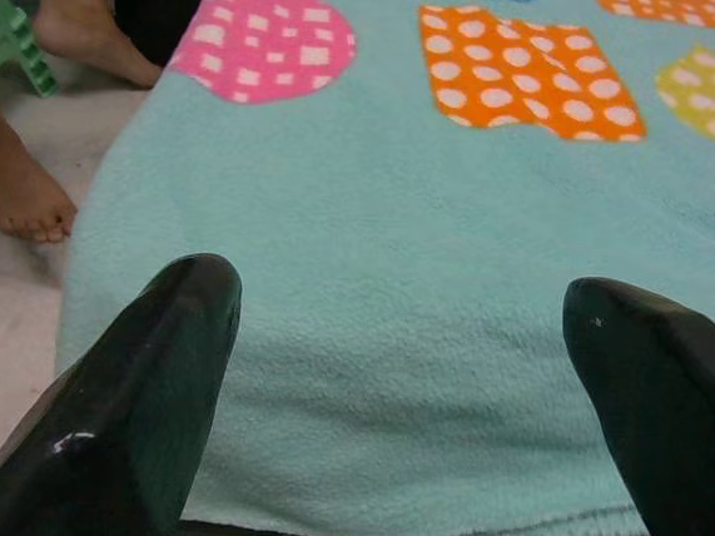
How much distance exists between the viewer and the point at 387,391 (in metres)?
0.19

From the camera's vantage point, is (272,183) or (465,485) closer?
(465,485)

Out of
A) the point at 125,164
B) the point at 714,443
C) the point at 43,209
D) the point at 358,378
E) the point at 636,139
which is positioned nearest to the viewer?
the point at 714,443

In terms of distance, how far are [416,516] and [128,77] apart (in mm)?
931

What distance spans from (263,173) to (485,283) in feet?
0.37

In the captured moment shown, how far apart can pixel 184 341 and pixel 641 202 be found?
0.25 metres

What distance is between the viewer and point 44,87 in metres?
0.90

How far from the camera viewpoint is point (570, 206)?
0.25 meters

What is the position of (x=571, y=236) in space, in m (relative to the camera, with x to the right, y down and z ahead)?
(0.099, -0.015, 0.233)

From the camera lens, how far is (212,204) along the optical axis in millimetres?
221

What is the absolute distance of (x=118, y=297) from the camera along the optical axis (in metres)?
0.19

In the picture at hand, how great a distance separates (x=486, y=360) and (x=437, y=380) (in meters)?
0.02

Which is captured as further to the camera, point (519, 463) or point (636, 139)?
point (636, 139)

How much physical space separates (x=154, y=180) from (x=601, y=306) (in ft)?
0.64

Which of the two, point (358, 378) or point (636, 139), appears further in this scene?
point (636, 139)

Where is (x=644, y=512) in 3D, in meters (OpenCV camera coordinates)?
(0.043, 0.036, 0.075)

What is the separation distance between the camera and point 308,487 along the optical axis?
202mm

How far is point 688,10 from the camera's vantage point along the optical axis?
1.360 ft

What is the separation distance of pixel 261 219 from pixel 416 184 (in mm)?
77

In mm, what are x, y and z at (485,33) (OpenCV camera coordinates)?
(89, -164, 349)

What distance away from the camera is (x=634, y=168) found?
272 millimetres

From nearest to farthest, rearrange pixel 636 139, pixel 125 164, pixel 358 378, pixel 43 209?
pixel 358 378 < pixel 125 164 < pixel 636 139 < pixel 43 209

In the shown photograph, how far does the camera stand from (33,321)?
0.69m
